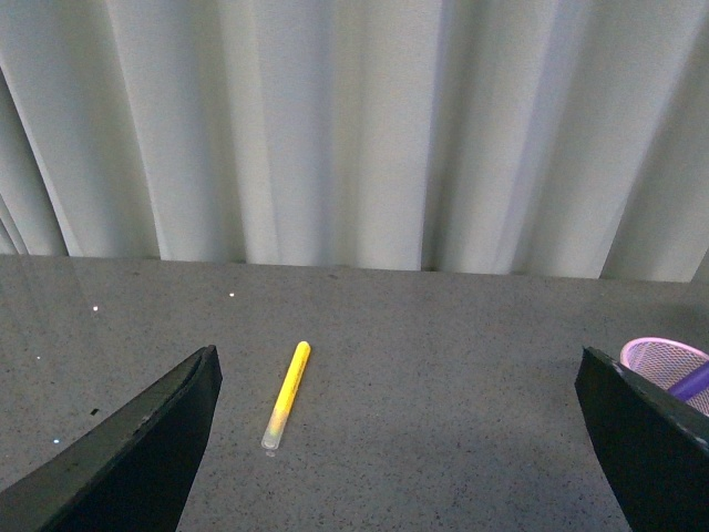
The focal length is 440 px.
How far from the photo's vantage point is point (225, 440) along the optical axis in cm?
39.4

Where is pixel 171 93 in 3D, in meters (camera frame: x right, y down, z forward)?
(-0.224, -0.219, 0.538)

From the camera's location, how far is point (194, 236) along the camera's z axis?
652mm

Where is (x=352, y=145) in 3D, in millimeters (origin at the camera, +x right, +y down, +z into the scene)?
(-2, -169, 591)

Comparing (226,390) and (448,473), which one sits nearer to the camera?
(448,473)

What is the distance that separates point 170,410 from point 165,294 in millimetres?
561

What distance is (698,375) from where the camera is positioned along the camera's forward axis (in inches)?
14.33

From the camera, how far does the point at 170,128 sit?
0.56 meters

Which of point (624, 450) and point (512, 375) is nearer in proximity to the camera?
point (624, 450)

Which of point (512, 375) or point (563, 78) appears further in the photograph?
point (563, 78)

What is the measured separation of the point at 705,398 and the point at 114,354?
576 mm

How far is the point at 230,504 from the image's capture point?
34.3 cm

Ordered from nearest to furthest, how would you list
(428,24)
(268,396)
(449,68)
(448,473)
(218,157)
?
(448,473)
(268,396)
(428,24)
(449,68)
(218,157)

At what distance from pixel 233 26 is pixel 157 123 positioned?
0.15 meters

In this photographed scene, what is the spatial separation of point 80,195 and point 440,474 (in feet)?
1.93

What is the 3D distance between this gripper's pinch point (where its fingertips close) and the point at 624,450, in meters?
0.05

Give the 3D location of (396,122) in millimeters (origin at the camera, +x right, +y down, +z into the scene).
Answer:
(52, -186, 549)

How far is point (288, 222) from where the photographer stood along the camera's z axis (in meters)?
0.63

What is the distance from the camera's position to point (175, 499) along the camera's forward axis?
0.08m

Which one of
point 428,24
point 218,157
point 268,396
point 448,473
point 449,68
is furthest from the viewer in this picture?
point 218,157

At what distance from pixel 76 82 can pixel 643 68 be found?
684mm

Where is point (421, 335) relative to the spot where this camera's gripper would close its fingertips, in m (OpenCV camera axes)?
(0.073, 0.055, 0.437)

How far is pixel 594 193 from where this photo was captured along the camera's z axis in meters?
0.60

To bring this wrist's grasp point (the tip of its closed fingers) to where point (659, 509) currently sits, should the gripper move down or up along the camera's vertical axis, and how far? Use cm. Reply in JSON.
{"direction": "down", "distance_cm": 2.0}

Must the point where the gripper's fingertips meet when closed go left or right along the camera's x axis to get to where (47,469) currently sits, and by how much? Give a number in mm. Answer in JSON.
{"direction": "left", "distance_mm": 53}

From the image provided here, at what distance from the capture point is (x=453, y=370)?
1.595ft

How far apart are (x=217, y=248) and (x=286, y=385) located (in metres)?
0.31
